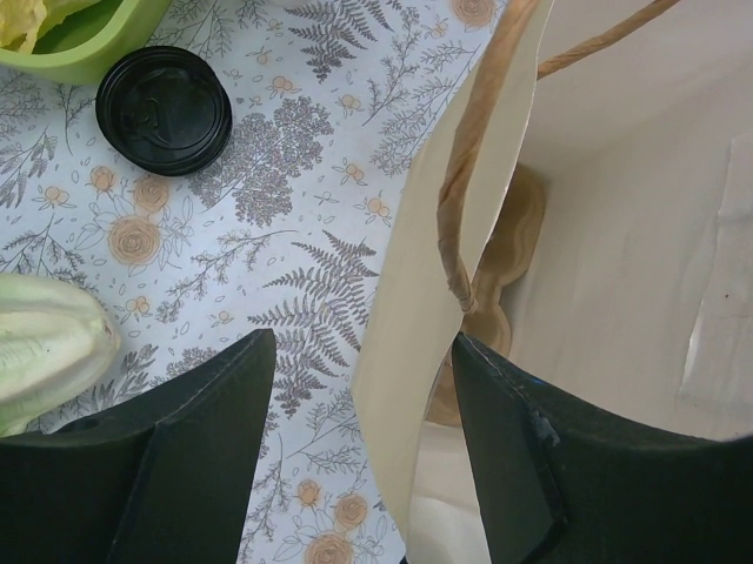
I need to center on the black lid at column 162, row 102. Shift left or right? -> left
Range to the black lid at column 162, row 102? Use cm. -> 34.9
